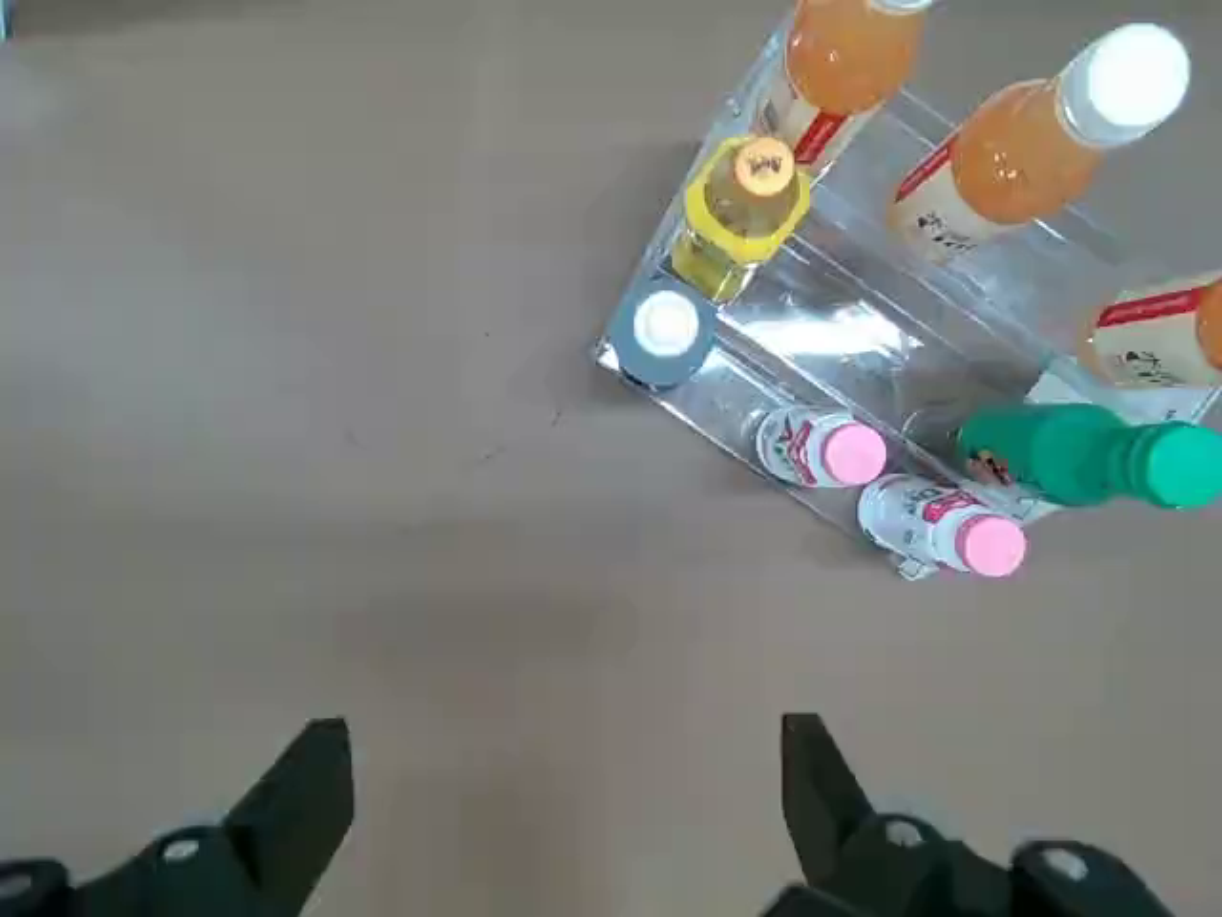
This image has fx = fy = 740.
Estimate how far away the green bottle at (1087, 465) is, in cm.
44.8
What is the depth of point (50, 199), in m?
0.67
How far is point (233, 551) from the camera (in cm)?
69.0
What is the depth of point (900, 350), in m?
0.60
